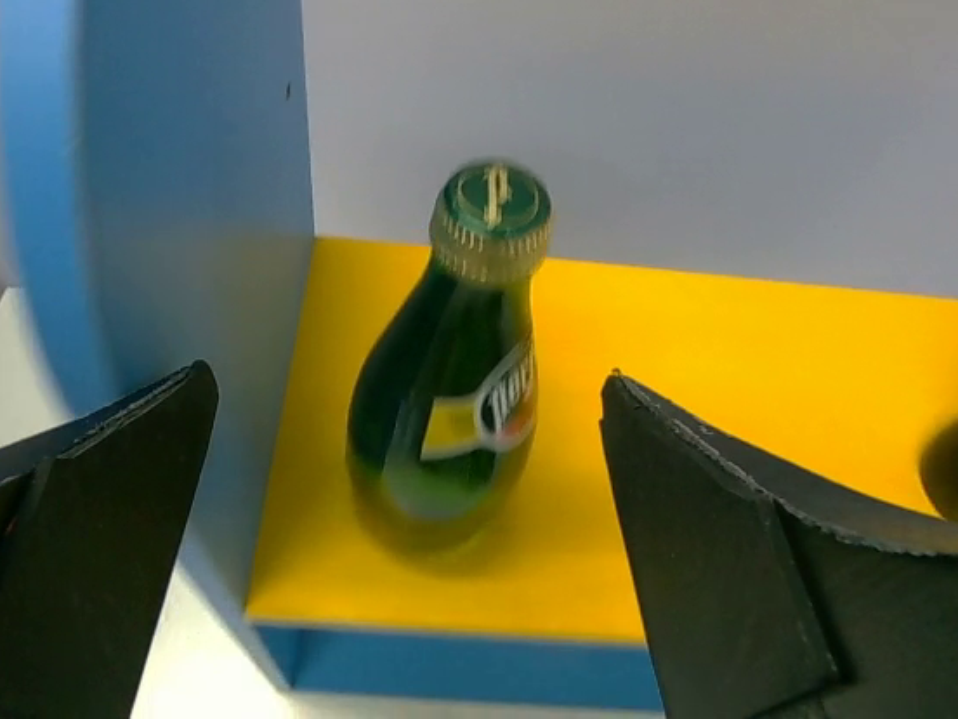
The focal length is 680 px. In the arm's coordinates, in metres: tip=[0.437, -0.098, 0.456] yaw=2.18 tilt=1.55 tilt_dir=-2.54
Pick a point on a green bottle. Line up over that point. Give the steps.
Green bottle: pixel (441, 422)
Spot straight below the gripper: (370, 589)
Error right in the picture ≈ 0.015 m
Error up in the picture ≈ 0.018 m
Picture right, in the arm's axes = (cos(yaw), sin(yaw)) = (cos(2.18), sin(2.18)) = (-0.572, 0.820)
Picture up, in the arm's axes = (-sin(yaw), cos(yaw)) = (-0.820, -0.572)
Move = error right × picture right + error up × picture up = 0.015 × (-0.572, 0.820) + 0.018 × (-0.820, -0.572) = (-0.023, 0.002) m
Target = tip + move = (0.437, -0.098) + (-0.023, 0.002) = (0.414, -0.096) m
Distance to move = √((-0.023)² + 0.002²) = 0.023 m
Lined up before the move (within 0.02 m)? 0.023 ≥ 0.02, so no
